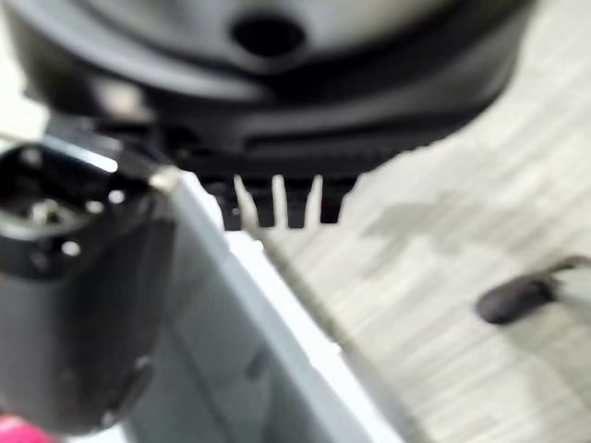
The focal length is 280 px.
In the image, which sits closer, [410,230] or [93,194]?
[93,194]

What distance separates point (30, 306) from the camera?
0.204 feet

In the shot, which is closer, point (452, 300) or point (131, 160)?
point (131, 160)

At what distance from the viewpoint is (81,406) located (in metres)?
0.08

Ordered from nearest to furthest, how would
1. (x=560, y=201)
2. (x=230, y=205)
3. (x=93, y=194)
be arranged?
1. (x=93, y=194)
2. (x=230, y=205)
3. (x=560, y=201)

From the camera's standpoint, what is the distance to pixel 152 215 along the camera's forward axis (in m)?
0.08

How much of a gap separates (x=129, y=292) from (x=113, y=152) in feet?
0.13

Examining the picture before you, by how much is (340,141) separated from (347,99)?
1.3 cm

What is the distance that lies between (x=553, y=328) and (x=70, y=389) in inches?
27.42

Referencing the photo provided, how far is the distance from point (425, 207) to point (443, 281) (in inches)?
6.21

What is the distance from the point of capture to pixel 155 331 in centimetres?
10.7

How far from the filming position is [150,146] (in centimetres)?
6.2

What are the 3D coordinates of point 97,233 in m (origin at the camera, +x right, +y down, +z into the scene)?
(-0.046, 0.001, 0.066)

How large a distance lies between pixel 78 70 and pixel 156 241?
54 mm

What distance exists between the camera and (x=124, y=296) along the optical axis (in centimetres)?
8.1

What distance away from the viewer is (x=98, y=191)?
0.07 metres

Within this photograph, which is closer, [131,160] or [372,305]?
[131,160]

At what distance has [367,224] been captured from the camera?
644mm

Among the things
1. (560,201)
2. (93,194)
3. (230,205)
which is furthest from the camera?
(560,201)

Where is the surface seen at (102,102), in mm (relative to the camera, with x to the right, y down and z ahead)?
(-34, -23, 50)

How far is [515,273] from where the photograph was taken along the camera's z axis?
0.52 metres

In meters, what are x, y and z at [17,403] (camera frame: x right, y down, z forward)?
(-0.078, 0.049, 0.076)

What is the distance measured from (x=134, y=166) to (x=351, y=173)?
0.197 feet
